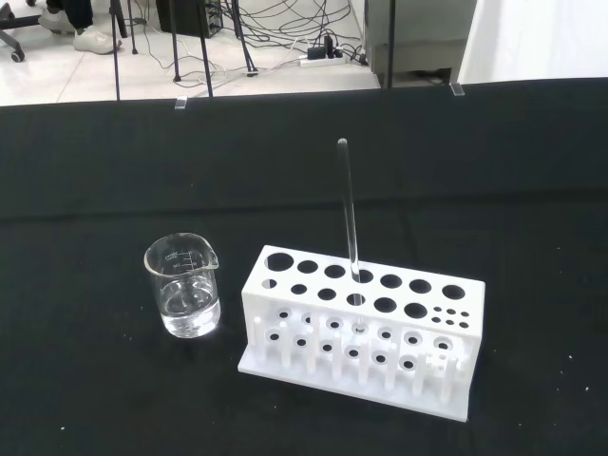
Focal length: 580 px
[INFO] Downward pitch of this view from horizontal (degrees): 40
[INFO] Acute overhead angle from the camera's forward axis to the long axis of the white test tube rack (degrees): 72
